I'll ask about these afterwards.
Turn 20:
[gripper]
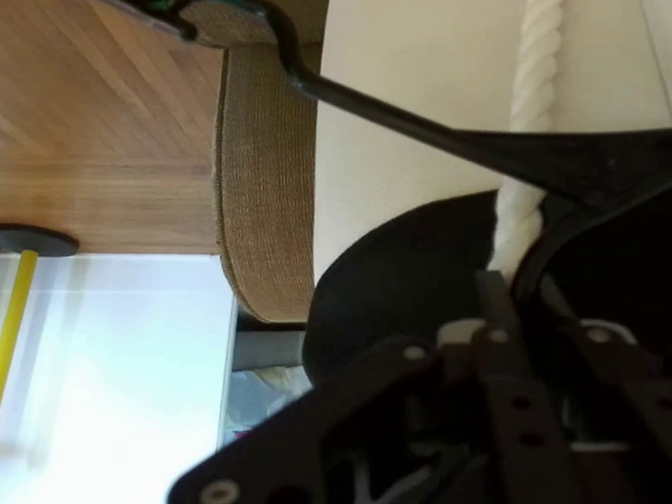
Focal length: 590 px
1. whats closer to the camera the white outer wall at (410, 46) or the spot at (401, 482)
spot at (401, 482)
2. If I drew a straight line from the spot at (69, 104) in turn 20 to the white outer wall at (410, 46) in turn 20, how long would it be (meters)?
1.67
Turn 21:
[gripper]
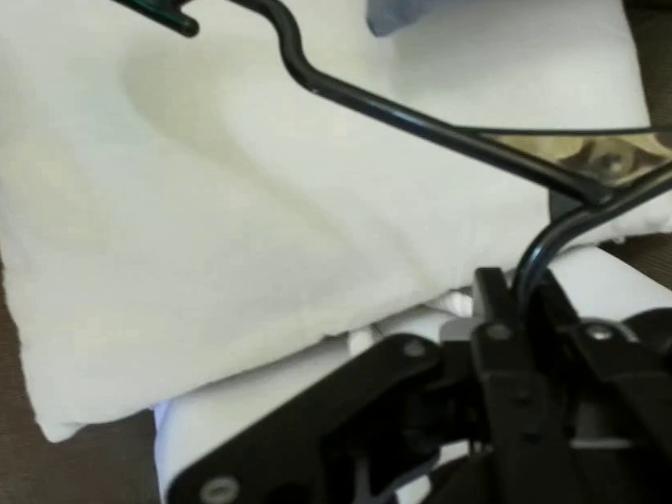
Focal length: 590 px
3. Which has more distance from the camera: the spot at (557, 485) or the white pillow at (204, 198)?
white pillow at (204, 198)
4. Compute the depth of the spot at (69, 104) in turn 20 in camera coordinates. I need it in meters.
1.72
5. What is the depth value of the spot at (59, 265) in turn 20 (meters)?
2.95
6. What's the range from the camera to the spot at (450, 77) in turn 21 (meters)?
0.33
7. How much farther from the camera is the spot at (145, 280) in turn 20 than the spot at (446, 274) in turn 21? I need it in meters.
2.55
